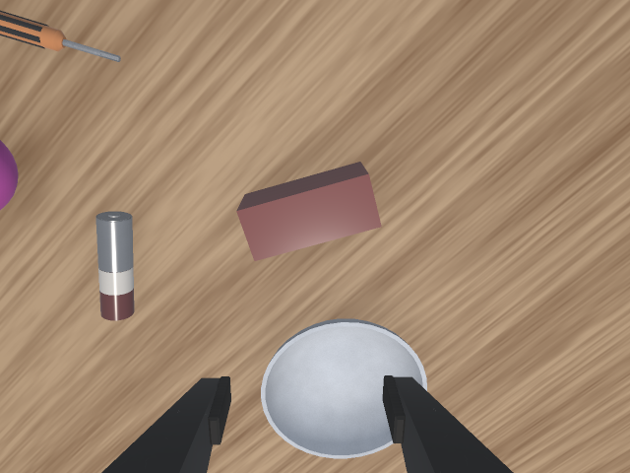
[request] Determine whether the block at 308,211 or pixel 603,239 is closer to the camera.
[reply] the block at 308,211
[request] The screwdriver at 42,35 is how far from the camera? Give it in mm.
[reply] 240 millimeters
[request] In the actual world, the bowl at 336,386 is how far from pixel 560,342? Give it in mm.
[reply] 172 millimeters
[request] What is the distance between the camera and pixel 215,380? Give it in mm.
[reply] 105 millimeters
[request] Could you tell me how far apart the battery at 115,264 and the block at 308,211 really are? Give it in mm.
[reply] 130 millimeters
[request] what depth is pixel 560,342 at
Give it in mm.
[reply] 331 millimeters
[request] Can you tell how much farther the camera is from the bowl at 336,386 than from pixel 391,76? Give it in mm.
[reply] 72 millimeters
